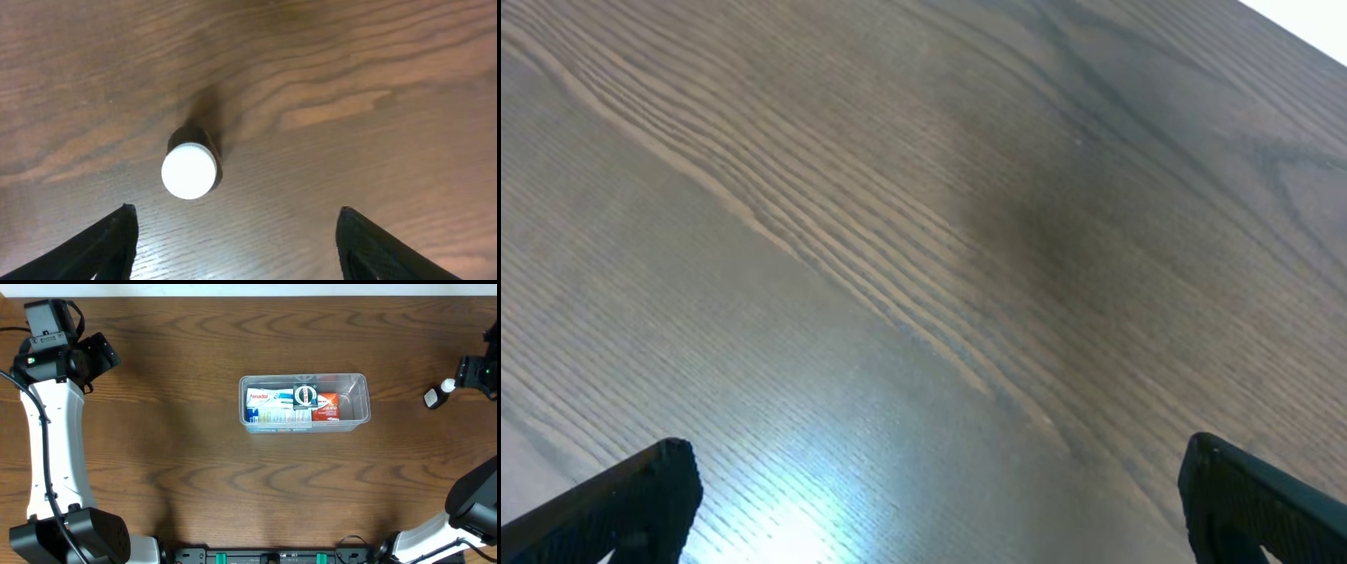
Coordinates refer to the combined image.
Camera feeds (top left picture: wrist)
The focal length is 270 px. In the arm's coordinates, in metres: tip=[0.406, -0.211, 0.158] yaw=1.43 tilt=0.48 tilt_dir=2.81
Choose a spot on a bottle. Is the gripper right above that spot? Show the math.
Bottle: pixel (190, 169)
Spot straight below the gripper: (221, 171)
Error right in the picture ≈ -0.020 m
Error up in the picture ≈ 0.014 m
Picture right, in the arm's axes = (cos(yaw), sin(yaw)) = (cos(1.43), sin(1.43)) = (0.140, 0.990)
Picture up, in the arm's axes = (-sin(yaw), cos(yaw)) = (-0.990, 0.140)
Move = error right × picture right + error up × picture up = -0.020 × (0.140, 0.990) + 0.014 × (-0.990, 0.140) = (-0.017, -0.018) m
New position = tip + move = (0.406, -0.211) + (-0.017, -0.018) = (0.389, -0.229) m
Distance to move = √((-0.017)² + (-0.018)²) = 0.025 m
Lined up (within 0.02 m)? 0.025 ≥ 0.02, so no
